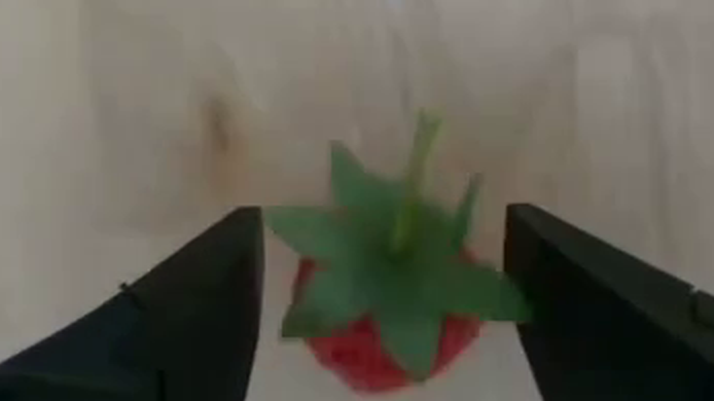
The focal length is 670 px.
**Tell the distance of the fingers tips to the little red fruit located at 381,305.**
It measures 0.012m.

